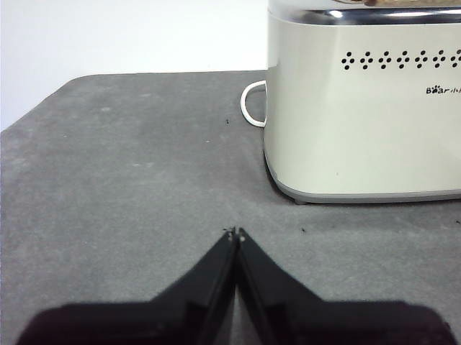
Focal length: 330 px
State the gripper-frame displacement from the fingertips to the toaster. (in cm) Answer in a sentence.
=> The gripper-frame move from the fingertips to the toaster is 10.6cm right, 1.4cm up and 15.6cm forward.
